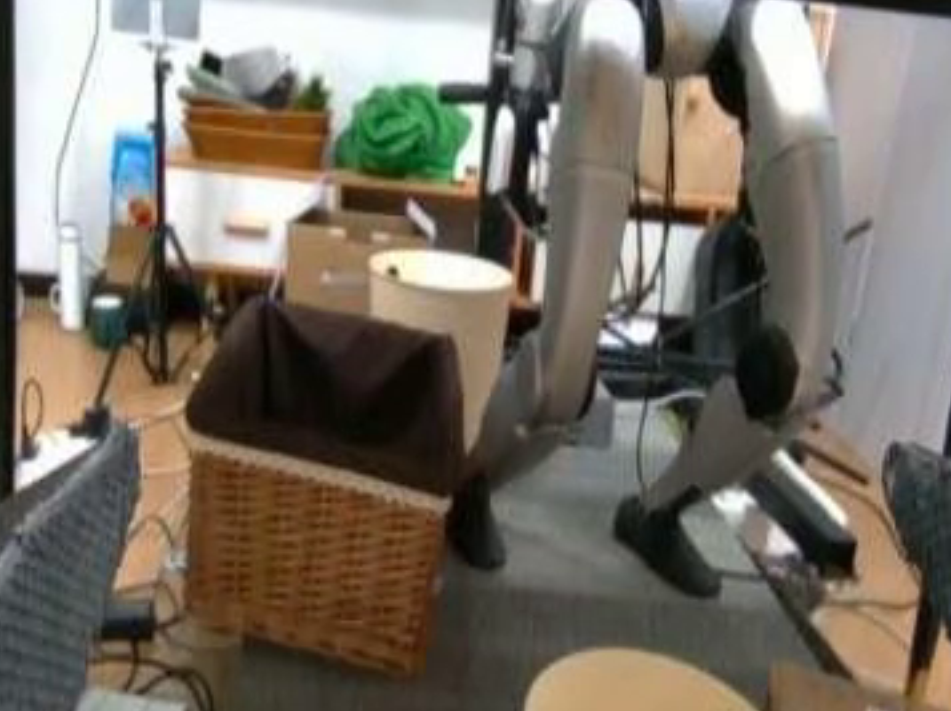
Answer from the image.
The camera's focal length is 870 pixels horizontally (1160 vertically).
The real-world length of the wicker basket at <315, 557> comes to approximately 295 millimeters.
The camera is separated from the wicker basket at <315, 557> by 1022 millimeters.
